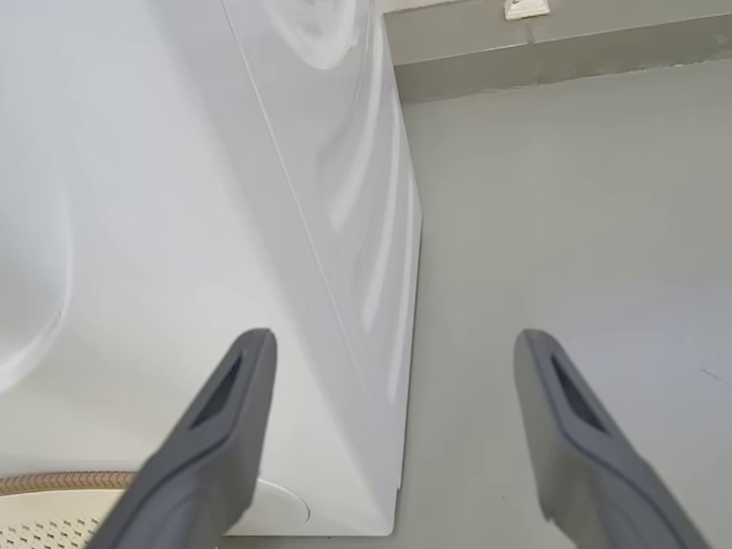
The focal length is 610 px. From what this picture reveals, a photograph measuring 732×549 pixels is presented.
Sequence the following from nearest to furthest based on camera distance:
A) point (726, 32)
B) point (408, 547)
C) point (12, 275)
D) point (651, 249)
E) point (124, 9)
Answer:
point (124, 9) → point (12, 275) → point (408, 547) → point (651, 249) → point (726, 32)

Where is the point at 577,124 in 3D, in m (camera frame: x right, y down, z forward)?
(0.307, -0.217, 0.877)

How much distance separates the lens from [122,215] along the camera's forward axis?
264 mm

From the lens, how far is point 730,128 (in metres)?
0.787

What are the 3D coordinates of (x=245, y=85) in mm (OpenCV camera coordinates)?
(-52, -81, 263)

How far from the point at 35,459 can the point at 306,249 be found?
276 millimetres

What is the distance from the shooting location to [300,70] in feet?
1.112

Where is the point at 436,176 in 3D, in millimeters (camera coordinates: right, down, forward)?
(99, -137, 854)

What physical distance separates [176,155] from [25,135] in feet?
0.238

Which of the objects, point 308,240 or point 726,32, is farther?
point 726,32

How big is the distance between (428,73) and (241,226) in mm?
817

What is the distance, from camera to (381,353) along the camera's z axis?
474 mm

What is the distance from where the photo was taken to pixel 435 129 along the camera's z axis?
95.5cm

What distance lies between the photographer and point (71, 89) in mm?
226

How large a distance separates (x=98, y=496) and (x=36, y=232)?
0.756 feet

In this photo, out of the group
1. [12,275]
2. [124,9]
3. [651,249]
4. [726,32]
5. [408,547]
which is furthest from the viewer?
[726,32]

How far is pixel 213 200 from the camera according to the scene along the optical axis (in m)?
0.252

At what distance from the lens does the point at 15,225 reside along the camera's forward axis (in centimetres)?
29.5

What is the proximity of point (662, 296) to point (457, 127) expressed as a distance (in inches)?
17.85

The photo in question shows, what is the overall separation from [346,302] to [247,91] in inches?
6.36

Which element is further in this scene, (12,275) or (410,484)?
(410,484)

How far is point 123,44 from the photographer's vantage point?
0.211 meters

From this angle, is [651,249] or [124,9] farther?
[651,249]
